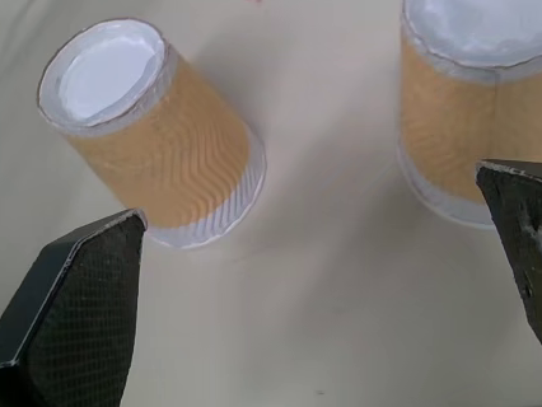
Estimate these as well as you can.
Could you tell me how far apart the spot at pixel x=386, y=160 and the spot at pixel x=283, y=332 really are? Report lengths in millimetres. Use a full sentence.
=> The distance separating the spot at pixel x=386, y=160 and the spot at pixel x=283, y=332 is roughly 85 mm.
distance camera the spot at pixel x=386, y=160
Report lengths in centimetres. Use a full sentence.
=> Looking through the camera, the spot at pixel x=386, y=160 is about 22.0 cm away.
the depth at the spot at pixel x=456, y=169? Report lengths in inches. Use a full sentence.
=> From where the picture was taken, the spot at pixel x=456, y=169 is about 6.7 in away.
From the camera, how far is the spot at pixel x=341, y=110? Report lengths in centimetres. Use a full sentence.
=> From the lens, the spot at pixel x=341, y=110 is about 23.7 cm away.
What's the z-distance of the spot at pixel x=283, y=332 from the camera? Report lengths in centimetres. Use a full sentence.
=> The spot at pixel x=283, y=332 lies at roughly 19.6 cm from the camera.
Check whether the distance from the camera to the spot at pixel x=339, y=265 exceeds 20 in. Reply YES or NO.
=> NO
